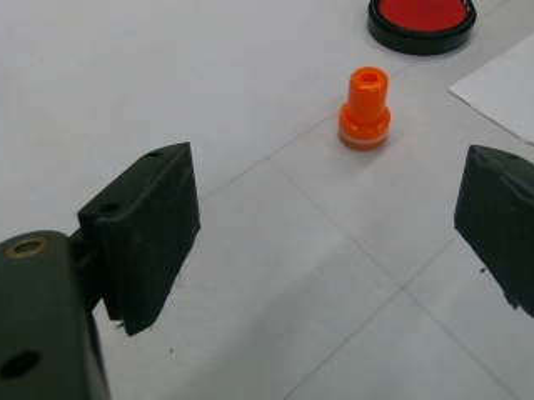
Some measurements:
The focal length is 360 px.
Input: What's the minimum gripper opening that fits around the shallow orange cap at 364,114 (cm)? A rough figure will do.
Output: 2 centimetres.
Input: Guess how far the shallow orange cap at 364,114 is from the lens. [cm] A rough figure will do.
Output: 17 centimetres.
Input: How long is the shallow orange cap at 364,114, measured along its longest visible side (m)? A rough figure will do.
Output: 0.04 metres.
